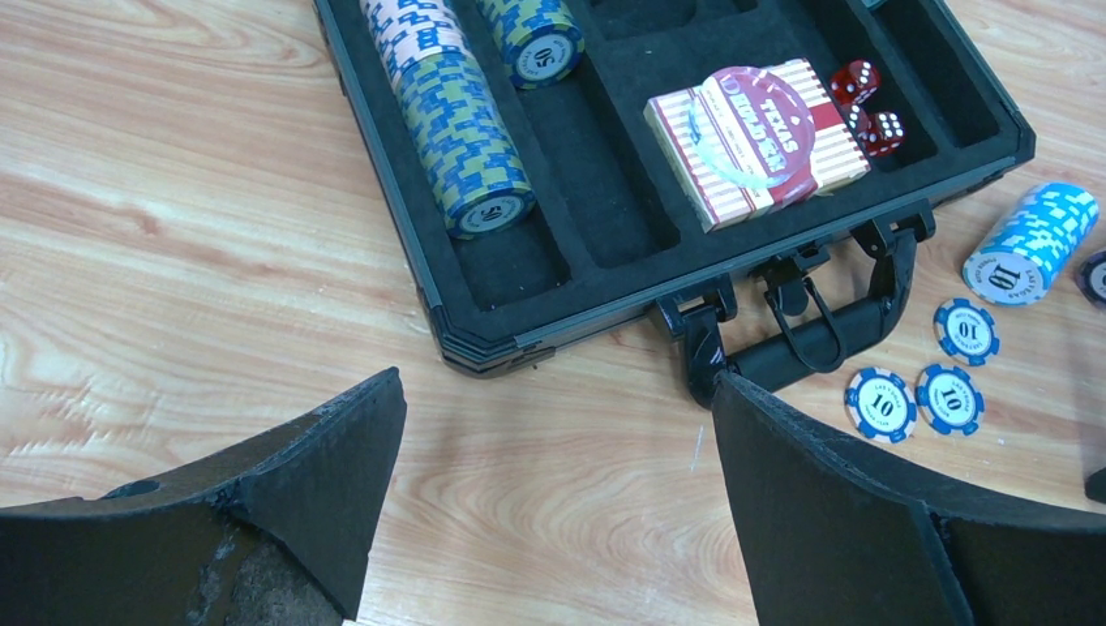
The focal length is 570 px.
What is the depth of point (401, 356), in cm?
25.9
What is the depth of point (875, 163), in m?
0.300
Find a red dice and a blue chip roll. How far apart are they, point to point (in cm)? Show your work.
Red dice: pixel (884, 136), depth ≈ 28.8 cm
Blue chip roll: pixel (535, 31), depth ≈ 24.5 cm
Gap in the image plane ≈ 18.1 cm
Depth gap = 28.8 − 24.5 = 4.3 cm
Straight-line distance = √(gap in the image plane² + depth gap²) = √(18.1² + 4.3²) = 18.6 cm
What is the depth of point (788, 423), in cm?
10.7
